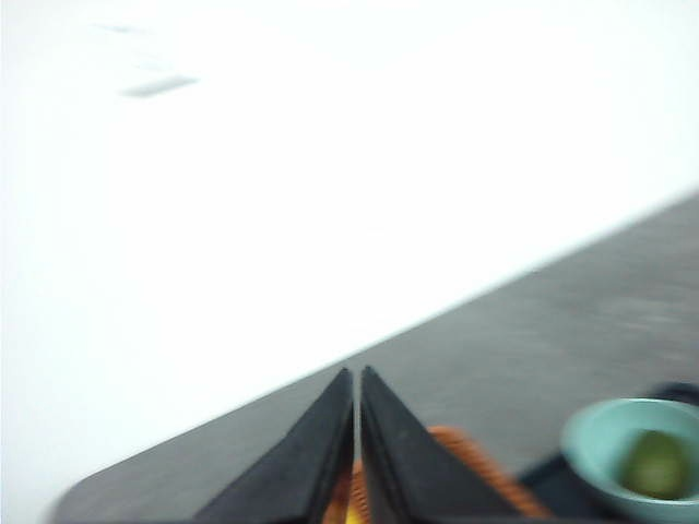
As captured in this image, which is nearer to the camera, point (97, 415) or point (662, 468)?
point (662, 468)

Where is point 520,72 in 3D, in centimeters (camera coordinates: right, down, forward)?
(27.0, -31.6, 82.8)

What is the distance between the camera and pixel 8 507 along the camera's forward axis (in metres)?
0.669

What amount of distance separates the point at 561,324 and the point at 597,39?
518mm

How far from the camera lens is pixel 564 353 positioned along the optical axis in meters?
0.658

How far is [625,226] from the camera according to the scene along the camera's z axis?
991 millimetres

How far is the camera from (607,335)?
668 mm

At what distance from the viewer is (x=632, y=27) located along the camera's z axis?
89.9cm

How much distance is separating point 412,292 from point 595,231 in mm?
408

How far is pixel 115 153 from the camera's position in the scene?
2.051 feet

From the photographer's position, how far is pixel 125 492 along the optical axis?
25.76 inches

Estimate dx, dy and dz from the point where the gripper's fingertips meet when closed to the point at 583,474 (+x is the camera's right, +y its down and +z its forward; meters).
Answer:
(0.214, 0.173, 0.352)

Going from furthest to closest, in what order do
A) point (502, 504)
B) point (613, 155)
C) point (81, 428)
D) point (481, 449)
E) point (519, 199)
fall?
point (613, 155), point (519, 199), point (81, 428), point (481, 449), point (502, 504)

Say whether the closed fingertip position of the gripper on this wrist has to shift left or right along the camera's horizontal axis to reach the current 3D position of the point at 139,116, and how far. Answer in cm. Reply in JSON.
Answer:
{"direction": "left", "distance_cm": 27.5}

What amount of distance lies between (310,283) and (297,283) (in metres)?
0.021

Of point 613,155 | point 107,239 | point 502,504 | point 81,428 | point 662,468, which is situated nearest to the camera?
point 502,504

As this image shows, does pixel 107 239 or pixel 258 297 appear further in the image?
pixel 258 297

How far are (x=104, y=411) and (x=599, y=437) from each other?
2.040 ft

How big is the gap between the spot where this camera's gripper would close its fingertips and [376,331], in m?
0.711

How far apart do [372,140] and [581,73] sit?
0.416m

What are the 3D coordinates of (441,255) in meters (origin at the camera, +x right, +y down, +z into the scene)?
(0.144, -0.011, 0.848)

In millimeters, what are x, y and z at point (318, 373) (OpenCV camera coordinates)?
(-63, 179, 796)

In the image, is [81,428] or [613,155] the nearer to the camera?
[81,428]

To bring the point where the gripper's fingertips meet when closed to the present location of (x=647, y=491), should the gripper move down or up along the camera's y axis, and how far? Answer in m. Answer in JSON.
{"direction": "down", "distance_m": 0.168}

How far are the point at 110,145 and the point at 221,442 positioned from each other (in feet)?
1.383

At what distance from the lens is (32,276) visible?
62.1 centimetres

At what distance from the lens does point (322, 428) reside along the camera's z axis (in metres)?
0.090
